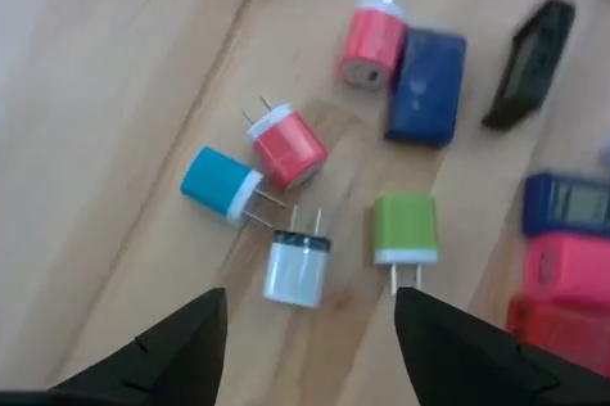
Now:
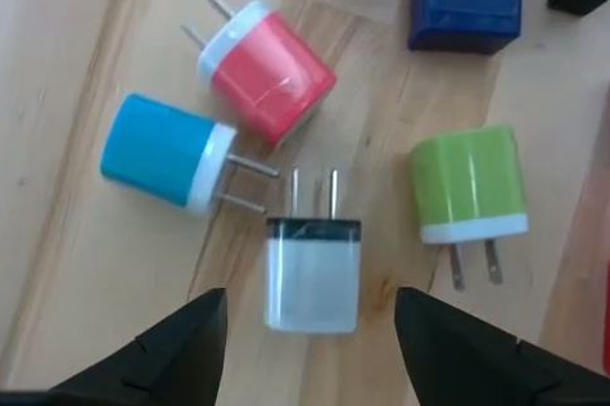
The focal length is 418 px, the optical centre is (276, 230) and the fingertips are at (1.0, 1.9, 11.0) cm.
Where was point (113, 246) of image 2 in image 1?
[177, 236]
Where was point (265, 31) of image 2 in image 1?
[288, 121]
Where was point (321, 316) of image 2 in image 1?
[299, 294]
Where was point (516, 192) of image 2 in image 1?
[432, 234]
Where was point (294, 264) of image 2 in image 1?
[286, 259]
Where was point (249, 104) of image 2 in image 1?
[272, 162]
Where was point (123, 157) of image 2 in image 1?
[195, 181]
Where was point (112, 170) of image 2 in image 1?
[186, 188]
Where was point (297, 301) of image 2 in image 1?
[285, 282]
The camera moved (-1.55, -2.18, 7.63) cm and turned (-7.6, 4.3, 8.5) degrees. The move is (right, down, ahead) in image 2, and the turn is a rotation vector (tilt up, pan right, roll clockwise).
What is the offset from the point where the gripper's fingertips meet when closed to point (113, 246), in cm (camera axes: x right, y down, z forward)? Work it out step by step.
Match in image 1: (177, 236)
Lens distortion: small
Corrected for the turn = (177, 236) rotated by (7.6, -4.3, -8.5) degrees = (141, 197)
Disparity in y = 197 - 246 = -49 px
Pixels from centre = 197 - 230 = -33 px
Depth = (focal length × move down - pixels from centre × move ahead) / disparity = (418 × (-2.18) - (-33) × 7.63) / (-49) = (-911.24 - (-251.79)) / (-49) = -659.45 / (-49) = 13.5 cm
Right of the camera = (x - centre x) × depth / focal length = (113 - 276) × 13.5 / 418 = -5.3 cm
Down from the camera = (y - centre y) × depth / focal length = (246 - 230) × 13.5 / 418 = 0.5 cm
From the fingertips = (right, down, depth) - fingertips = (-5.3, 0.5, 13.5) - (1.0, 1.9, 11.0) = (-6.3, -1.4, 2.5) cm
If I closed now, would that point be between the fingertips? no
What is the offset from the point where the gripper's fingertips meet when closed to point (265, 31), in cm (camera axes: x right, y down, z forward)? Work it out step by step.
Match in image 1: (288, 121)
Lens distortion: small
Corrected for the turn = (288, 121) rotated by (7.6, -4.3, -8.5) degrees = (235, 61)
Disparity in x = 235 - 265 = -30 px
Pixels from centre = 235 - 276 = -41 px
Depth = (focal length × move right - pixels from centre × move ahead) / disparity = (418 × (-1.55) - (-41) × 7.63) / (-30) = (-647.9 - (-312.83)) / (-30) = -335.07 / (-30) = 11.2 cm
Right of the camera = (x - centre x) × depth / focal length = (265 - 276) × 11.2 / 418 = -0.3 cm
Down from the camera = (y - centre y) × depth / focal length = (31 - 230) × 11.2 / 418 = -5.3 cm
From the fingertips = (right, down, depth) - fingertips = (-0.3, -5.3, 11.2) - (1.0, 1.9, 11.0) = (-1.3, -7.2, 0.2) cm
If I closed now, would that point be between the fingertips? no
